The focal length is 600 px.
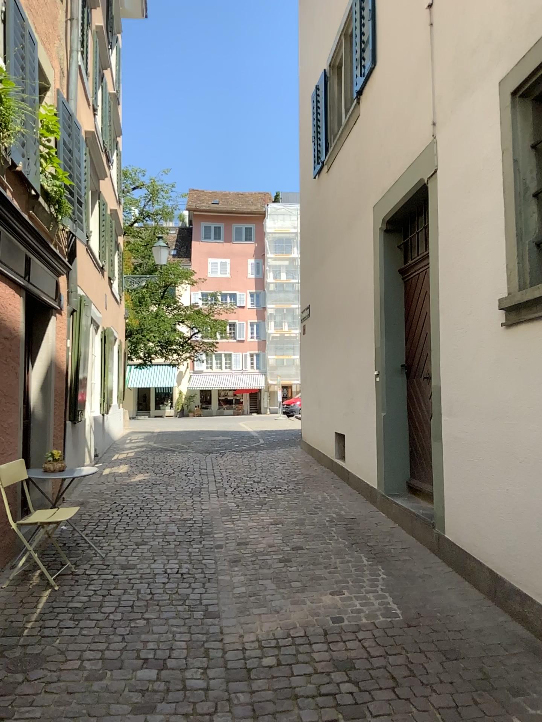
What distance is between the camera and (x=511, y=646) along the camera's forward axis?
10.2 feet

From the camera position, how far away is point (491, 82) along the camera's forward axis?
3.70m

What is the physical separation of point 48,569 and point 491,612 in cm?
299

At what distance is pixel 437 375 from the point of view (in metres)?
4.59

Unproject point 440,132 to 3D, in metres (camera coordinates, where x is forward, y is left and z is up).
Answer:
(4.56, -1.27, 1.71)

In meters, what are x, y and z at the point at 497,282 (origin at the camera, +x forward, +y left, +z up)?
(3.62, -1.35, 0.46)

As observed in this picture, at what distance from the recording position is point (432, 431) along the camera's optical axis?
15.4ft

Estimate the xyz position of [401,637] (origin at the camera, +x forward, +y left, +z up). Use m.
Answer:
(3.23, -0.69, -1.50)

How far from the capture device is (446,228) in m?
4.50

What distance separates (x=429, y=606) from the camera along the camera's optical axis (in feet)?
12.0

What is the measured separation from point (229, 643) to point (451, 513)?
2.01 meters

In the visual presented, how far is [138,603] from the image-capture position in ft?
12.3

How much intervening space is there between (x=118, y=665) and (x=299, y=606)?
1.17 m

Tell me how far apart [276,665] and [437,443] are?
2.25 m

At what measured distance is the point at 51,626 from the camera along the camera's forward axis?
3379 millimetres

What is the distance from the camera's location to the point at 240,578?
13.7 ft
